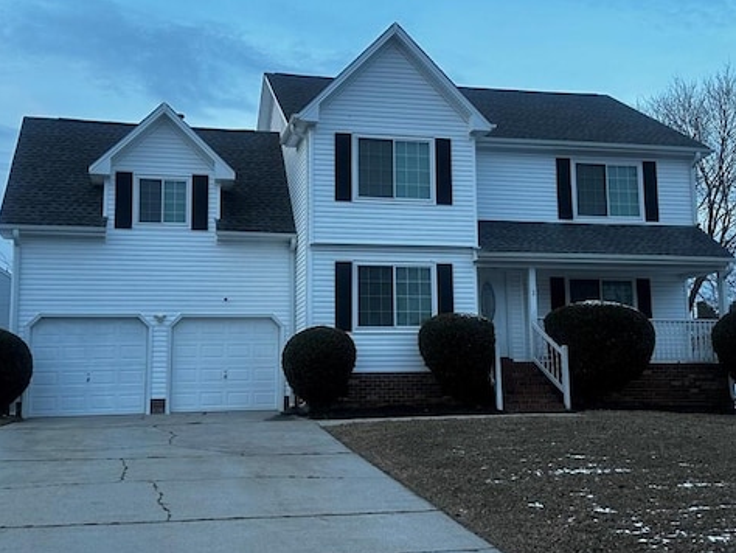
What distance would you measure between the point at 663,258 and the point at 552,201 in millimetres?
2946

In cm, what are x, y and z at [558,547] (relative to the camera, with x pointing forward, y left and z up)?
(694, -145, -206)

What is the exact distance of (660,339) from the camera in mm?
20061

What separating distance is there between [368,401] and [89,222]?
22.7 ft

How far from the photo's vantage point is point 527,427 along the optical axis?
1361 cm

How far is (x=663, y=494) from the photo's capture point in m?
8.64

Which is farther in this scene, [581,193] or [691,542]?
[581,193]

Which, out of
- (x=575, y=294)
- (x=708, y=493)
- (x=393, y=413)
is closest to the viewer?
(x=708, y=493)

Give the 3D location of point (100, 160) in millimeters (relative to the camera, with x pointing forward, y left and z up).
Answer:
(19418, 5705, 2471)

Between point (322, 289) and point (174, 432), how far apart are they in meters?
4.88

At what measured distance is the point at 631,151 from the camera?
71.6 feet

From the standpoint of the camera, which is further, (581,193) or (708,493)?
(581,193)

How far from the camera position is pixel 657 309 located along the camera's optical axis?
21.7 m

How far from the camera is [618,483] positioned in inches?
363

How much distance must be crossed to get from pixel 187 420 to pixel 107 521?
9.50 m

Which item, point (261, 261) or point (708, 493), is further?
point (261, 261)

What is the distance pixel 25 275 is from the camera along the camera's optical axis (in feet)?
62.1

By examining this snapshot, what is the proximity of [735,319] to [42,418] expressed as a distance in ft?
46.6

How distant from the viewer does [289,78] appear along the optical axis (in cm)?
2369

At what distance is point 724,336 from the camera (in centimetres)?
1886

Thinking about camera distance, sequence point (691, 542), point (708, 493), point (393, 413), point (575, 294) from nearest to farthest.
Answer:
point (691, 542)
point (708, 493)
point (393, 413)
point (575, 294)

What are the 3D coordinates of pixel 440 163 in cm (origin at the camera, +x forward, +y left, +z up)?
(1967, -158, 246)

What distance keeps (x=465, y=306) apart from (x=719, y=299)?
6.51 m
